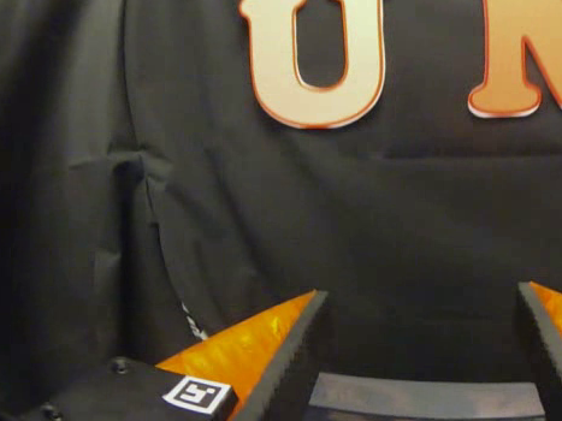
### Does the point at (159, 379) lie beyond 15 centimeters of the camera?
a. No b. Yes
a

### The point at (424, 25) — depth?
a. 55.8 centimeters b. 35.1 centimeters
a

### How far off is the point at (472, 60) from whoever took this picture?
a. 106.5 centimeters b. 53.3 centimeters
b

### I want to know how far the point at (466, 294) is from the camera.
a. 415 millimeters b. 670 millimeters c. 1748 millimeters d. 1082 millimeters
b

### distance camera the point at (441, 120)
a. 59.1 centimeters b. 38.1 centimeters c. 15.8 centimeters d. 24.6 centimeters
a

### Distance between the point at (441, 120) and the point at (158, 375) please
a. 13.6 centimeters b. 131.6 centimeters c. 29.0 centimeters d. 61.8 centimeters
d

